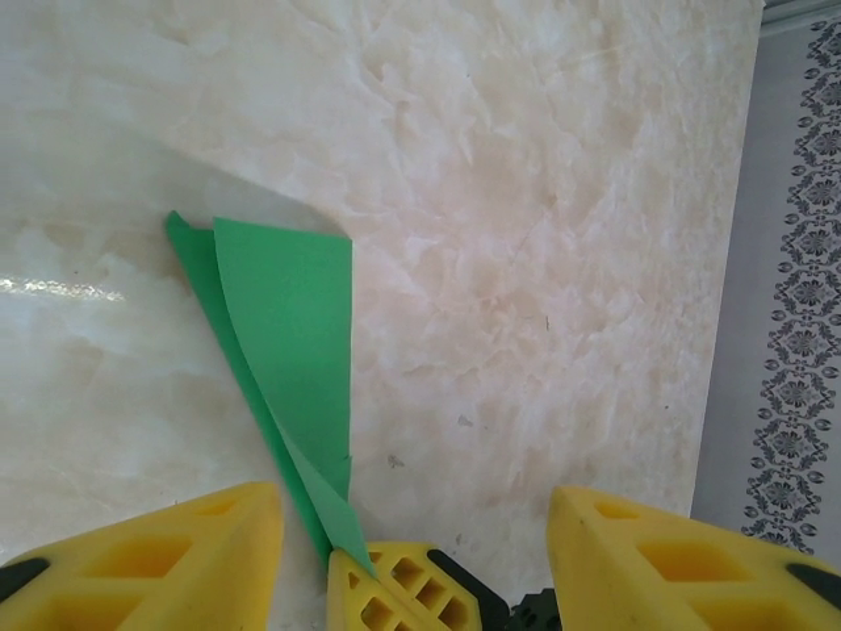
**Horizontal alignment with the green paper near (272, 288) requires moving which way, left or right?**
left

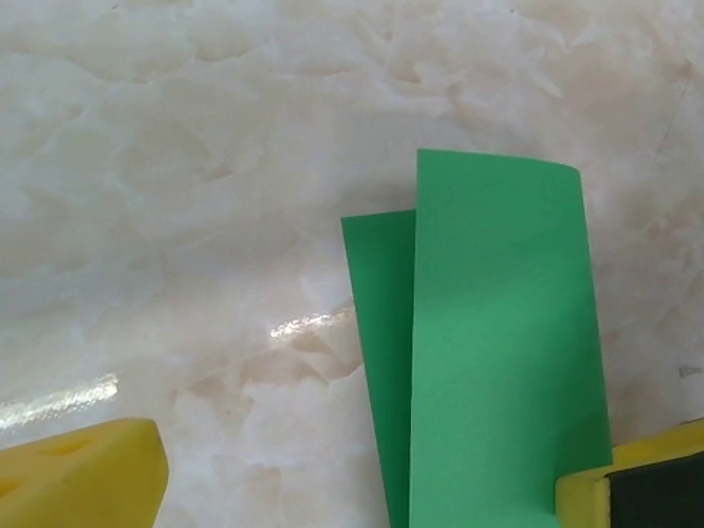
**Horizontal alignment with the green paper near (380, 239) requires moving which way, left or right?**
left

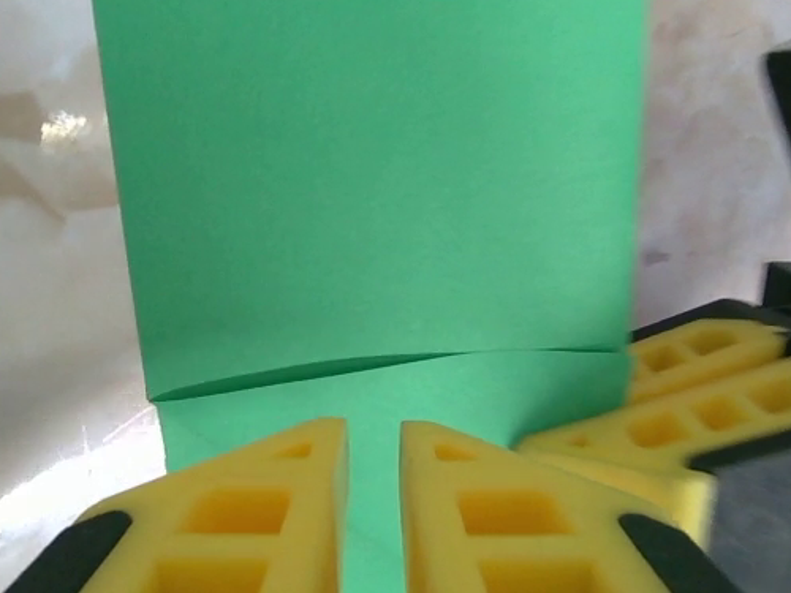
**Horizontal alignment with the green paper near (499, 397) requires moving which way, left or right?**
right

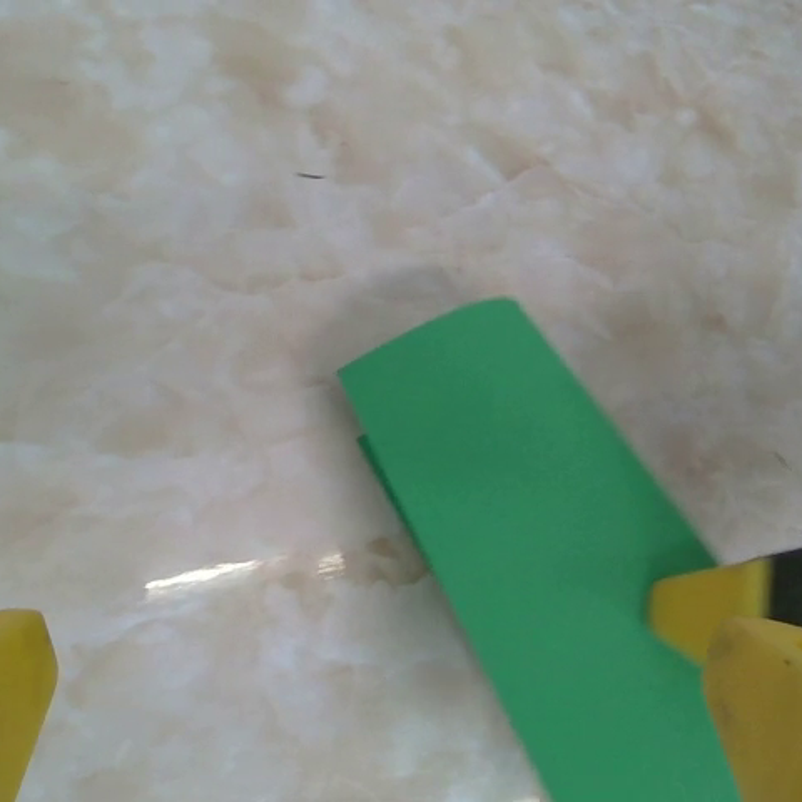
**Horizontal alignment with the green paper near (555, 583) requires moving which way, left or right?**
right

